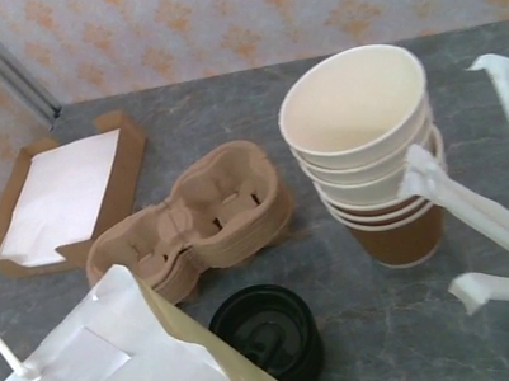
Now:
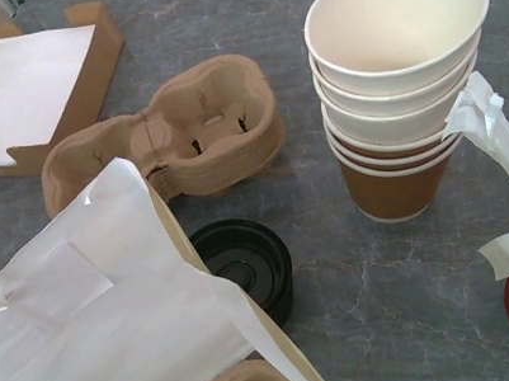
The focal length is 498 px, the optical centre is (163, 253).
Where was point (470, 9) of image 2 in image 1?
[413, 86]
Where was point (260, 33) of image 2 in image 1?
[264, 113]
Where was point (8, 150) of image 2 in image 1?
[56, 249]
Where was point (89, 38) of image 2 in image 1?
[115, 141]
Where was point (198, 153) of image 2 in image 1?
[219, 229]
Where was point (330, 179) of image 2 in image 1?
[344, 235]
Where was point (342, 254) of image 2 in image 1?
[364, 303]
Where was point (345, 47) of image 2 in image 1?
[319, 130]
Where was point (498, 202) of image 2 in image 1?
hidden
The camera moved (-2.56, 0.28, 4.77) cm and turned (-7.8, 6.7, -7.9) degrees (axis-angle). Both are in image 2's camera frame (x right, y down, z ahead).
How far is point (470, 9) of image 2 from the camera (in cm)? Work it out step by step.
Match in image 1: (413, 86)
Lens distortion: small
Without the rotation = (413, 86) rotated by (7.8, -6.7, 7.9) degrees = (379, 51)
Parallax in x = 379 − 470 = -91 px
Pixels from centre = 379 − 163 = 216 px
Depth = (focal length × move right − pixels from centre × move ahead) / parallax = (498 × (-2.56) − 216 × 4.77) / (-91) = (-1274.88 − 1030.32) / (-91) = -2305.2 / (-91) = 25.3 cm
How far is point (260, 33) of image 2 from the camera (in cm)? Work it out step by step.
Match in image 1: (264, 113)
Lens distortion: small
Without the rotation = (264, 113) rotated by (7.8, -6.7, 7.9) degrees = (231, 52)
Parallax in x = 231 − 260 = -29 px
Pixels from centre = 231 − 163 = 68 px
Depth = (focal length × move right − pixels from centre × move ahead) / parallax = (498 × (-2.56) − 68 × 4.77) / (-29) = (-1274.88 − 324.36) / (-29) = -1599.24 / (-29) = 55.1 cm
